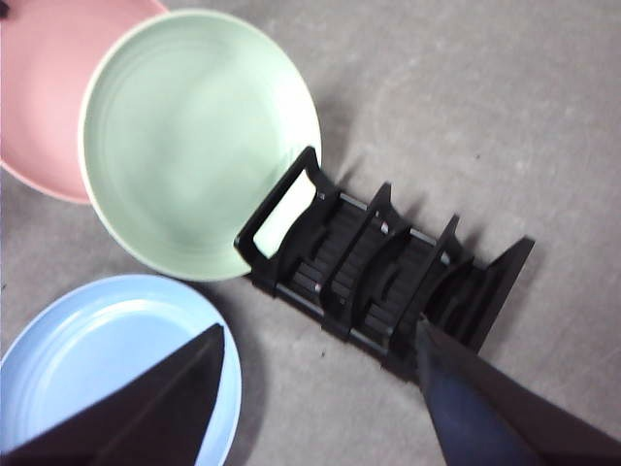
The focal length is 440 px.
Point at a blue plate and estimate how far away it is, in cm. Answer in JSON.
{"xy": [114, 325], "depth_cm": 37.4}
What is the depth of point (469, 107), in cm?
45.1
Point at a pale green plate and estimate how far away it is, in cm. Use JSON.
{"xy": [199, 114], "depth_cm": 34.4}
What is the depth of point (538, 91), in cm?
45.1
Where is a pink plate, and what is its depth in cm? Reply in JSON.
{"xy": [54, 39], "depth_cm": 37.5}
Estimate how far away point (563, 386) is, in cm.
33.1
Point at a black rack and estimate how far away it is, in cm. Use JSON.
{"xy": [391, 274], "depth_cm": 36.5}
